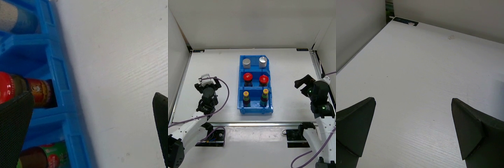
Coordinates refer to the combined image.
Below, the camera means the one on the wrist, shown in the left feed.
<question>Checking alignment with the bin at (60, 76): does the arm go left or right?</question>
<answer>Hmm, left.</answer>
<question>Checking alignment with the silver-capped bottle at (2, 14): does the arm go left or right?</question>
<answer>Hmm, left.</answer>
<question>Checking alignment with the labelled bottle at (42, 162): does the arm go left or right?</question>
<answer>Hmm, left.</answer>
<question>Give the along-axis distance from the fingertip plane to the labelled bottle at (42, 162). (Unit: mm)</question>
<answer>About 7 millimeters along the axis.</answer>
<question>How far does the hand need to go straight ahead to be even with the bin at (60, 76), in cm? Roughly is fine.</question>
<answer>Estimated 16 centimeters.</answer>
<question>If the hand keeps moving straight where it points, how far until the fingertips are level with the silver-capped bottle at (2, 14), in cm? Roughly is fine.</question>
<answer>It's 24 centimeters.</answer>
